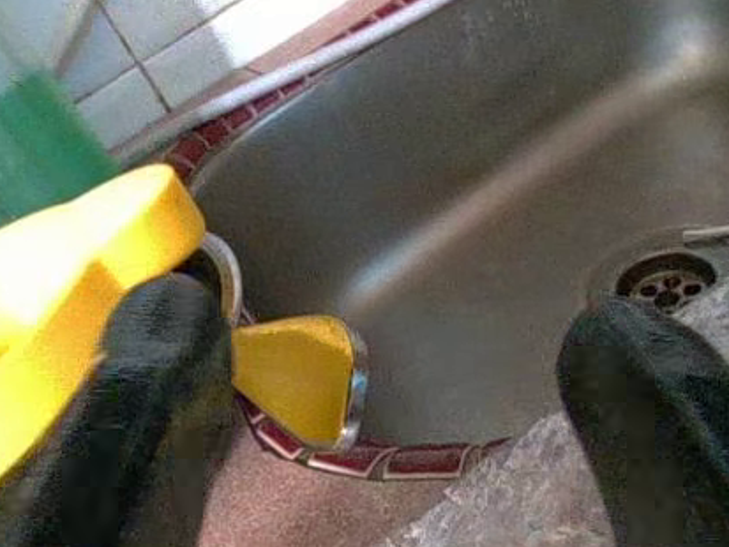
* **distance from camera to the surface at column 537, row 302:** 42.1 cm
* **the surface at column 440, row 422 vs the surface at column 399, row 341 farther:** The surface at column 399, row 341
* **depth to the surface at column 590, row 154:** 49.7 cm
* **depth to the surface at column 639, row 43:** 49.9 cm
